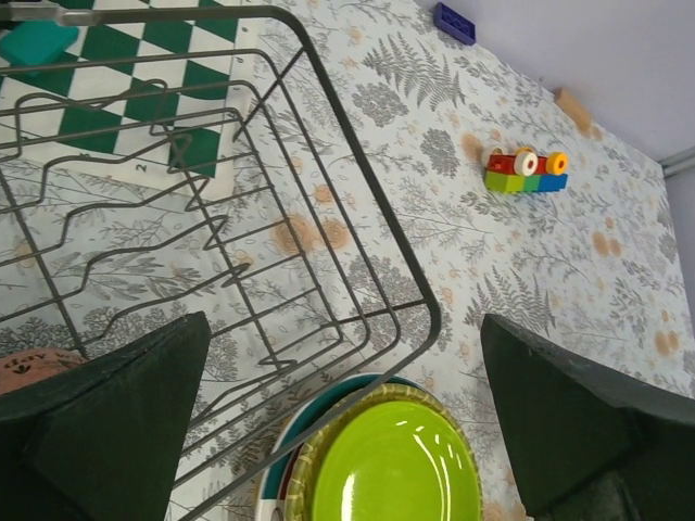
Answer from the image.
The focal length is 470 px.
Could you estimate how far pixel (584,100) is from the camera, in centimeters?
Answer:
~74.7 cm
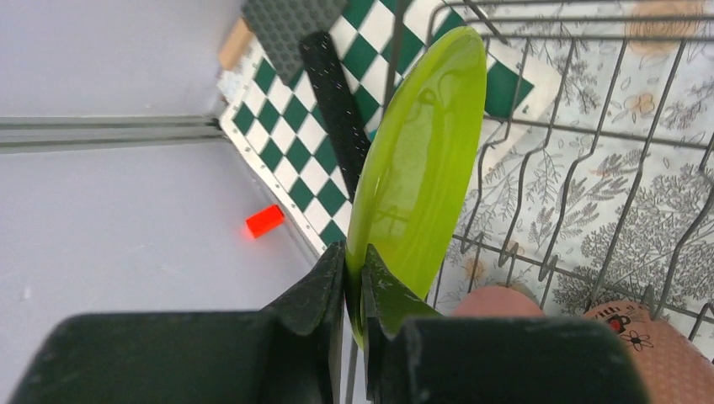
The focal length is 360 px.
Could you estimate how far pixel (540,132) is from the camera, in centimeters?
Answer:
~29.5 cm
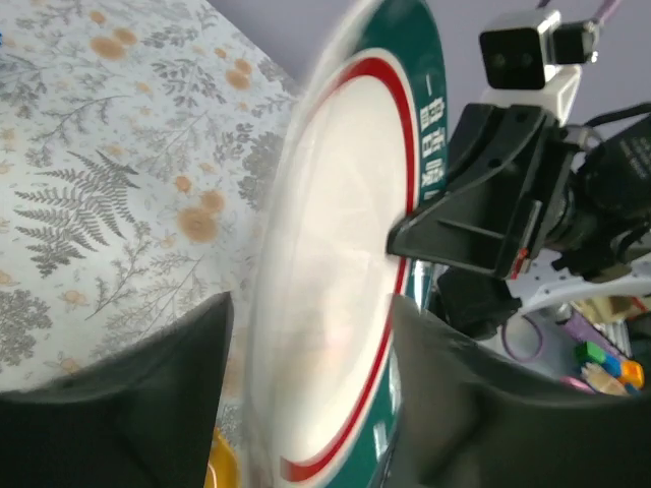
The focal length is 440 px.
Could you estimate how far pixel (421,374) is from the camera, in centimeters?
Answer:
~10.4 cm
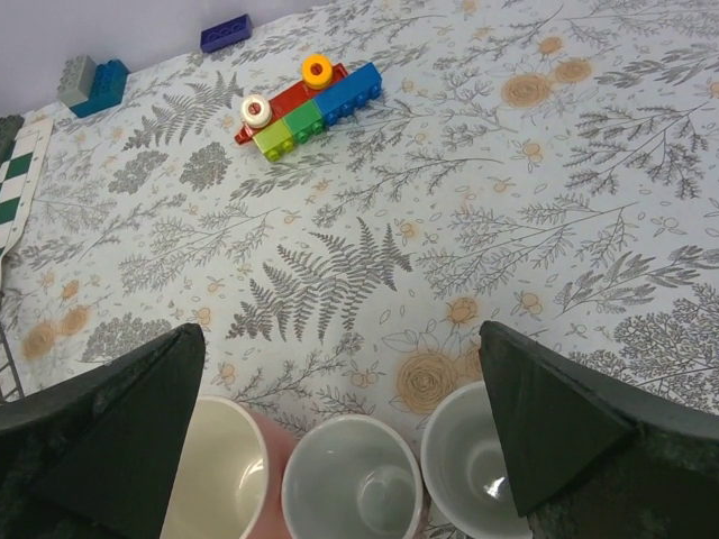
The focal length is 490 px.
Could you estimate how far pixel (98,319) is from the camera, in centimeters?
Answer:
~43.4 cm
